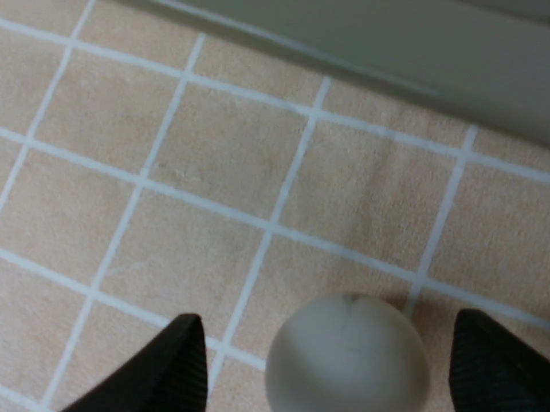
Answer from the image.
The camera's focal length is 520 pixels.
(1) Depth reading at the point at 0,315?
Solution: The camera is 17.8 centimeters from the point at 0,315.
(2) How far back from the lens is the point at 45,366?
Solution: Looks like 17.0 centimeters.
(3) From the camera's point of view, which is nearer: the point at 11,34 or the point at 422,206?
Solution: Going with the point at 422,206.
